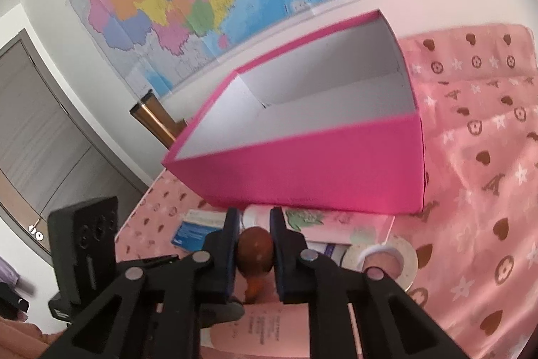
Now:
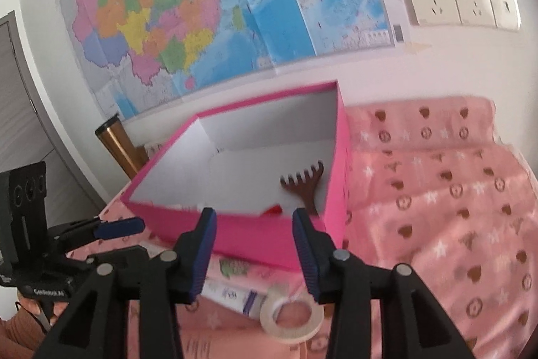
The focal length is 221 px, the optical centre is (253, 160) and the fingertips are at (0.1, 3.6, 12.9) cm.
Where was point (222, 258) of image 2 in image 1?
[288, 209]
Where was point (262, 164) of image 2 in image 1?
[316, 110]
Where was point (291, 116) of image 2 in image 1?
[338, 55]
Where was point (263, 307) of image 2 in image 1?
[345, 261]
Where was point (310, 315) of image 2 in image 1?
[402, 266]
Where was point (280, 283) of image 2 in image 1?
[364, 227]
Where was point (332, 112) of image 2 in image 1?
[382, 42]
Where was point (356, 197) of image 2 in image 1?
[426, 125]
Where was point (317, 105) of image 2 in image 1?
[364, 38]
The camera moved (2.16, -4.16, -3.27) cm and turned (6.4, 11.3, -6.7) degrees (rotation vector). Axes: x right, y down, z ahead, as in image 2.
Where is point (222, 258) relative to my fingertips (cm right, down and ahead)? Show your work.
Match in image 1: (288, 209)
Lens distortion: too large to triangulate
Depth by eye ≈ 23.3 cm
Right of the camera ≈ -3.5 cm
Down from the camera ≈ 11.2 cm
Offset = (right, down, depth) − fingertips = (-3.5, 11.2, 23.3) − (0.1, 3.6, 12.9) = (-3.6, 7.6, 10.4) cm
Between the fingers? no
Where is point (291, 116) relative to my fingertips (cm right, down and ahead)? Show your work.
Match in image 1: (338, 55)
Lens distortion: too large to triangulate
Depth by eye ≈ 36.5 cm
Right of the camera ≈ 6.4 cm
Down from the camera ≈ -7.4 cm
Offset = (right, down, depth) − fingertips = (6.4, -7.4, 36.5) − (0.1, 3.6, 12.9) = (6.3, -11.0, 23.6) cm
Between the fingers? no
